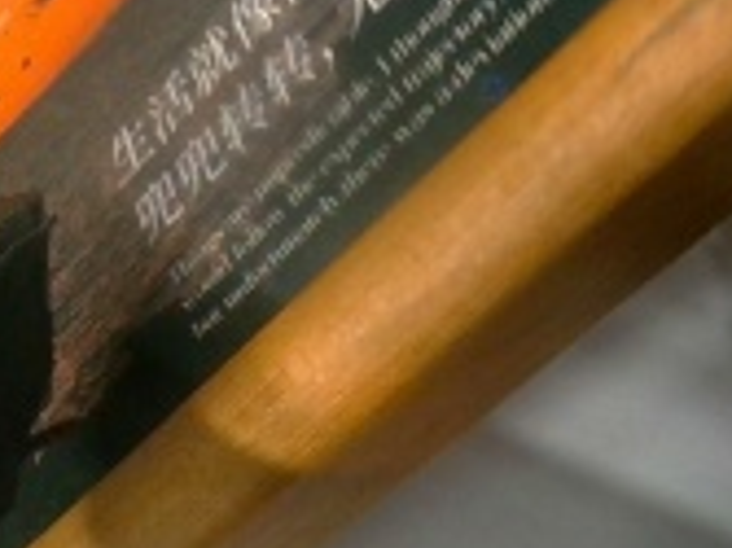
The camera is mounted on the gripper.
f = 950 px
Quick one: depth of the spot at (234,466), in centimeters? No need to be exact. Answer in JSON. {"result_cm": 8}
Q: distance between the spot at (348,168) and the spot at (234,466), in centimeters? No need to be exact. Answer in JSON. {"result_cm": 3}
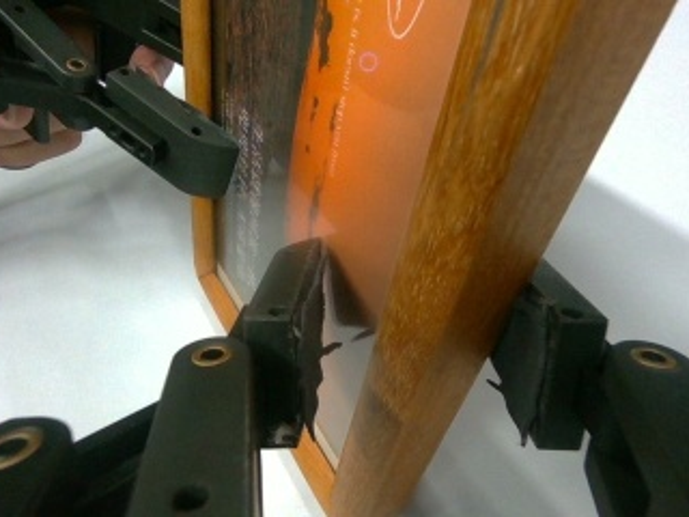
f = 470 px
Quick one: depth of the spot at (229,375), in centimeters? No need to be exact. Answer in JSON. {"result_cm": 6}
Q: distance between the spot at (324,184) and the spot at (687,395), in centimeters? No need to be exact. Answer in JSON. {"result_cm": 7}
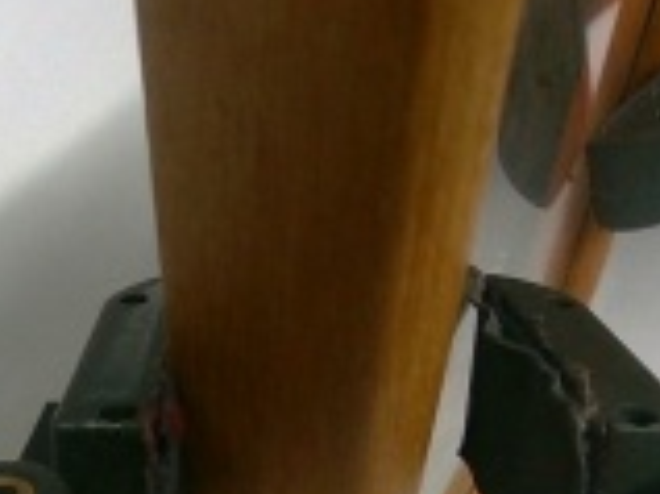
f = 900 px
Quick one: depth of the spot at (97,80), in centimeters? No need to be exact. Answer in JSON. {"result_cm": 25}
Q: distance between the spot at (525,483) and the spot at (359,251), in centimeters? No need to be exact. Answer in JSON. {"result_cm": 4}
